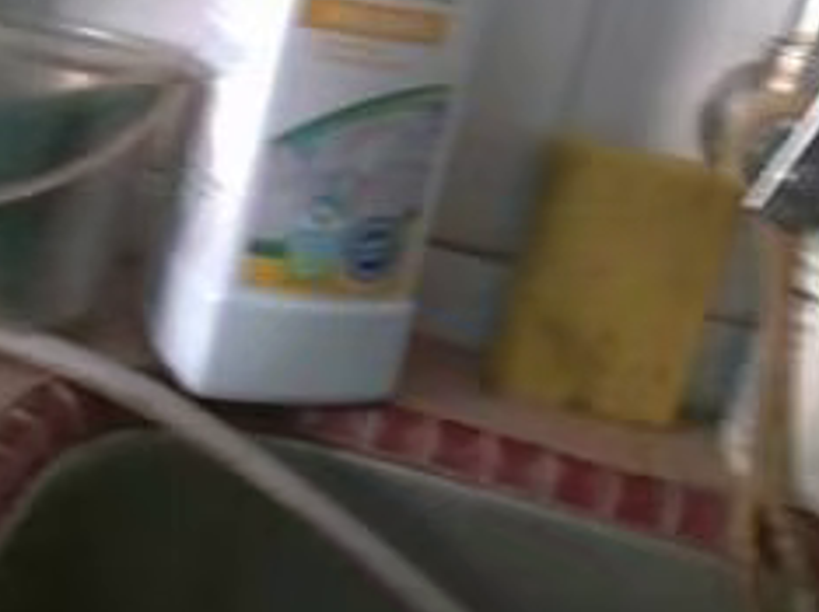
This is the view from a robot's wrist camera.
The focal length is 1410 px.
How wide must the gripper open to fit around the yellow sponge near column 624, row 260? I'd estimate 6.0 cm.
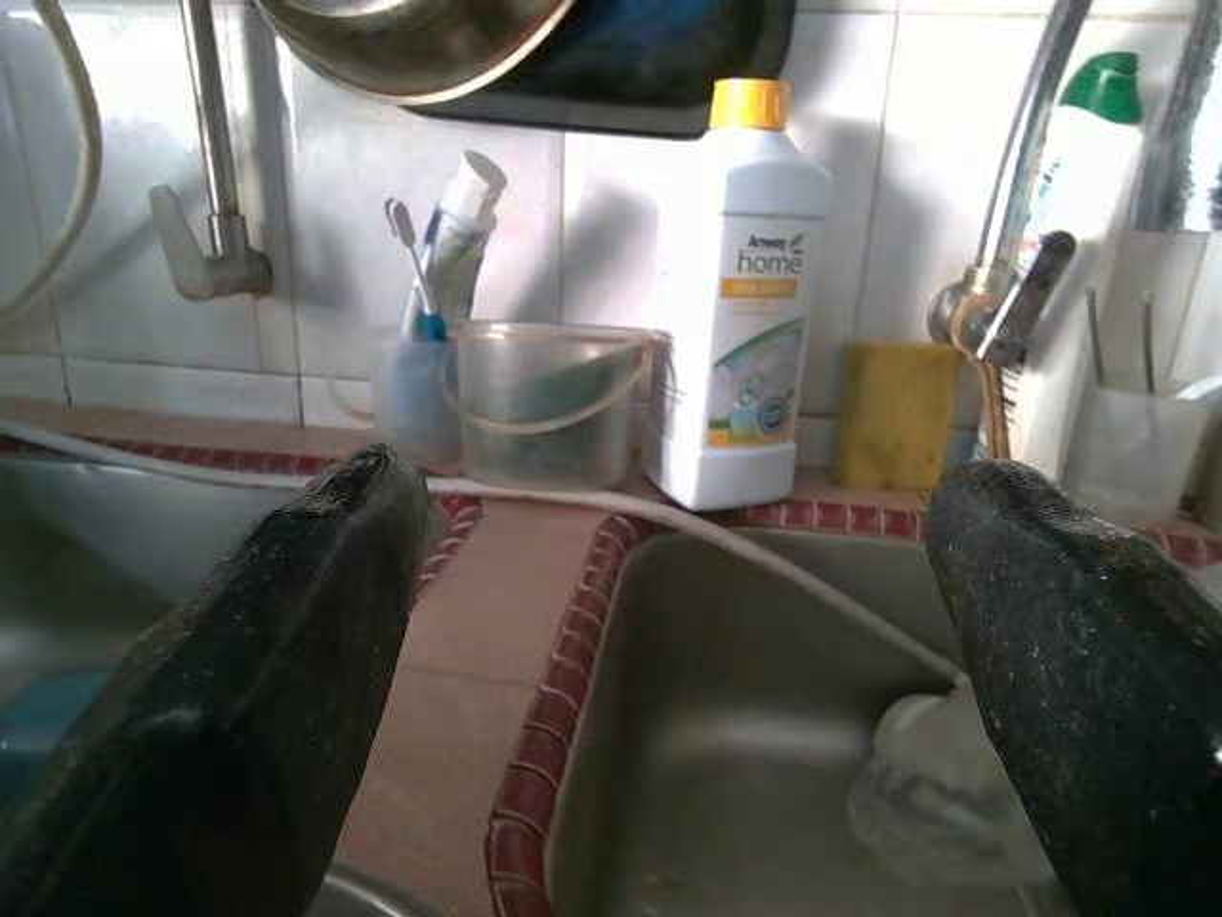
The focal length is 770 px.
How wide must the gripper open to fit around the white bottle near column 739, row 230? I'd estimate 8.3 cm.
